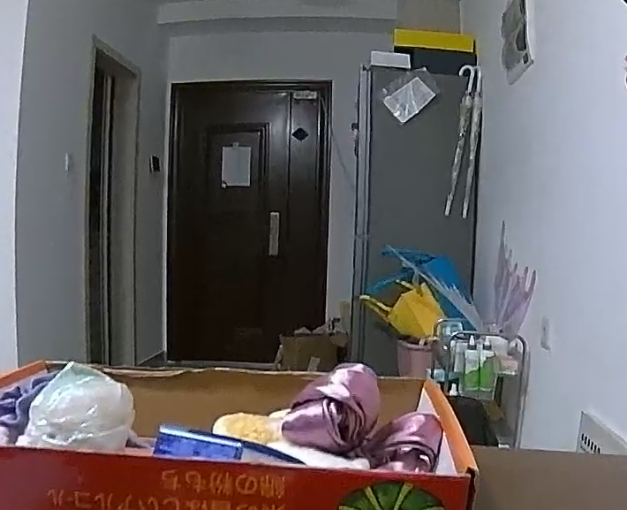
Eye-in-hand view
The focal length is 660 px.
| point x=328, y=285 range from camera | 483 centimetres |
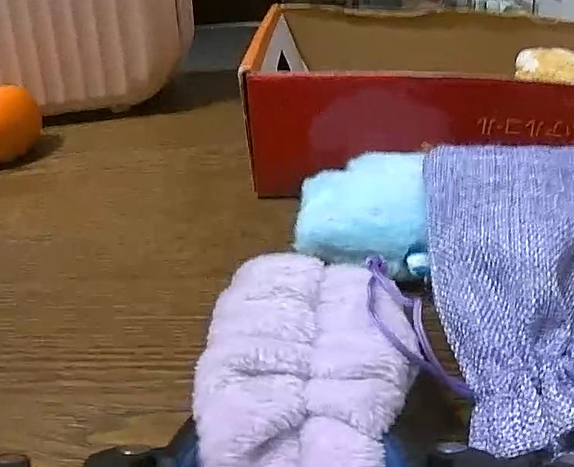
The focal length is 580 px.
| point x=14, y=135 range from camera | 38 centimetres |
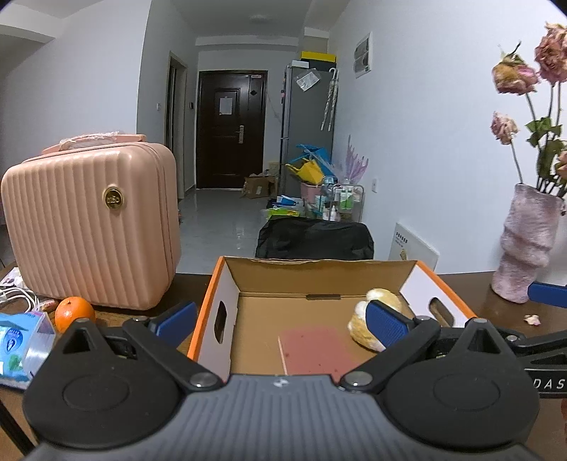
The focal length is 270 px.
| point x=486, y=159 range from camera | 70 centimetres |
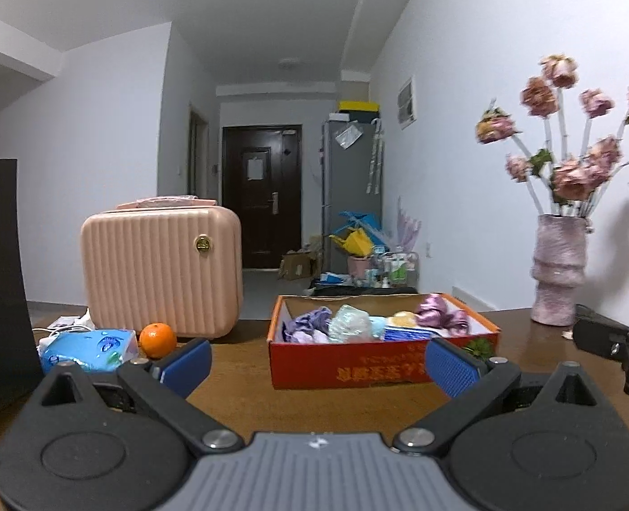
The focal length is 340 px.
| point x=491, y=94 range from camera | 113 centimetres |
